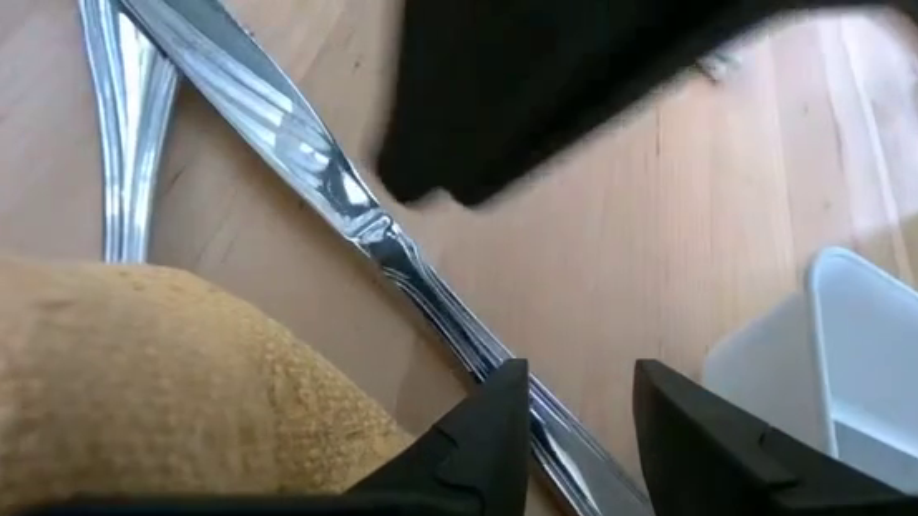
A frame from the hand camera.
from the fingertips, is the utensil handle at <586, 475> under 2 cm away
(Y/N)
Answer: N
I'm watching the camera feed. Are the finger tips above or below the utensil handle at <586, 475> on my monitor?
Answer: above
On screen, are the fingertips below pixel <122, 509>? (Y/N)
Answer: N
